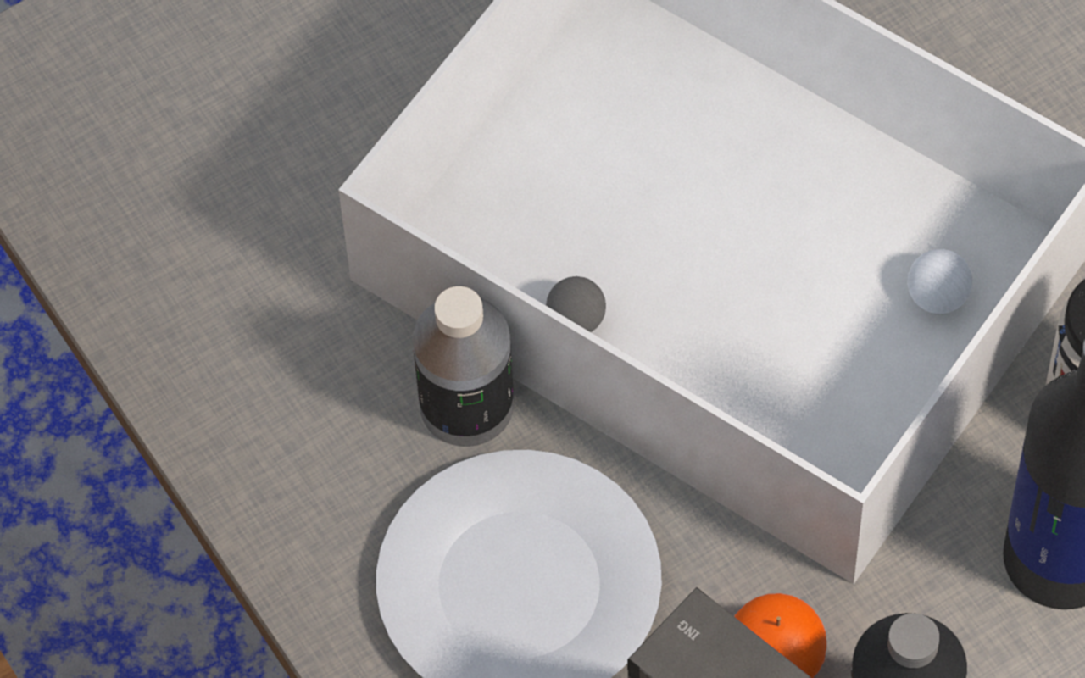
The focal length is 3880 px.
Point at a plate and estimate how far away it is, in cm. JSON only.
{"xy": [519, 571], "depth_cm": 249.8}
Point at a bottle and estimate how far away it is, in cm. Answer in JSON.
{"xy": [464, 369], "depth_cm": 246.0}
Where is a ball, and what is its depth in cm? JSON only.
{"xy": [939, 281], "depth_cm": 254.8}
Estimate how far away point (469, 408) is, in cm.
249.8
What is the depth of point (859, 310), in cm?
258.4
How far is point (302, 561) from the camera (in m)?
2.51
